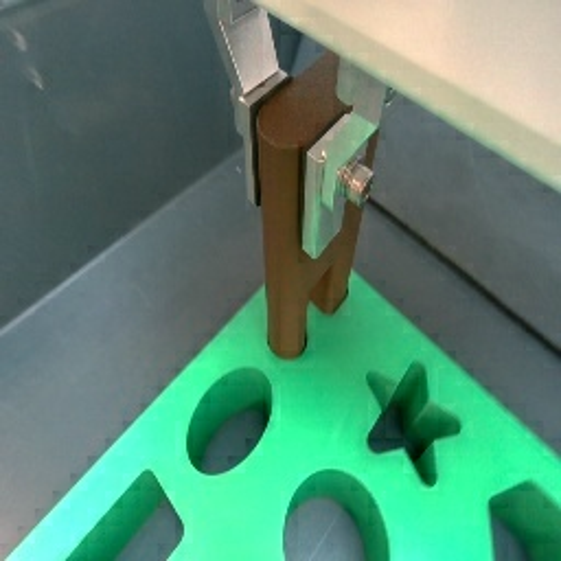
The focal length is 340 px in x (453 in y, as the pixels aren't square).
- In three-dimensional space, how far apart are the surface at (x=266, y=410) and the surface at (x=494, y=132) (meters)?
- About 0.196m
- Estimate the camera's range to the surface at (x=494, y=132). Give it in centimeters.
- About 6.5cm
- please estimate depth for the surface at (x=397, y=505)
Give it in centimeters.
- About 17.8cm
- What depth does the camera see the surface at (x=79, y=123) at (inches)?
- About 10.7in
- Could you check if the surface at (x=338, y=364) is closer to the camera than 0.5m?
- Yes
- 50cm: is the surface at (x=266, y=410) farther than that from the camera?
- No
